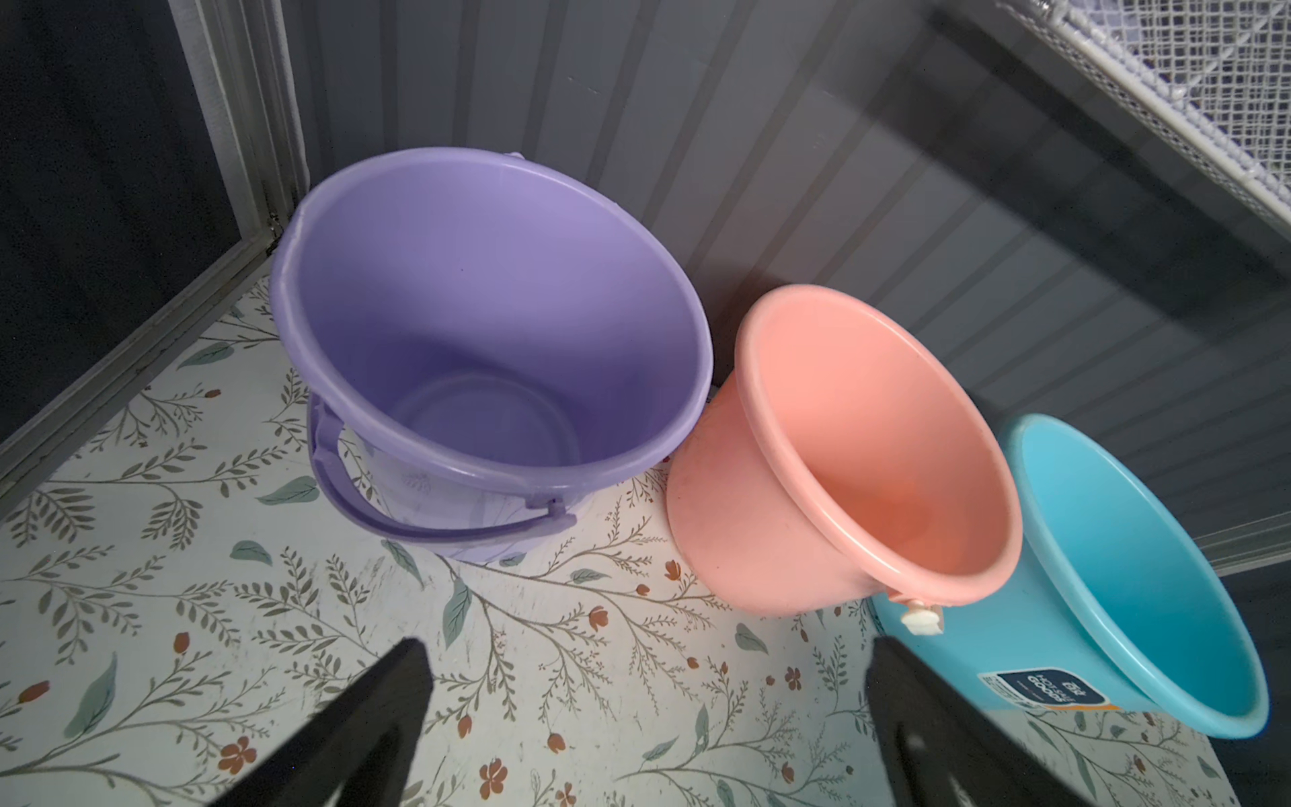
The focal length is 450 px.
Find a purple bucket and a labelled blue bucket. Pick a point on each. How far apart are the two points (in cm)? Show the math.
Purple bucket: at (489, 314), depth ≈ 34.4 cm
Labelled blue bucket: at (1131, 581), depth ≈ 38.7 cm
Gap in the image plane ≈ 57.3 cm
Depth gap = 38.7 − 34.4 = 4.3 cm
Total distance = √(gap in the image plane² + depth gap²) = √(57.3² + 4.3²) = 57.5 cm
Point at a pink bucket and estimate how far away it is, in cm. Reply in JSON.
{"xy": [874, 446], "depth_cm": 39.1}
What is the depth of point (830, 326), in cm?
35.2
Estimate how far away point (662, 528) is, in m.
0.394
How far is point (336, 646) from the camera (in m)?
0.266
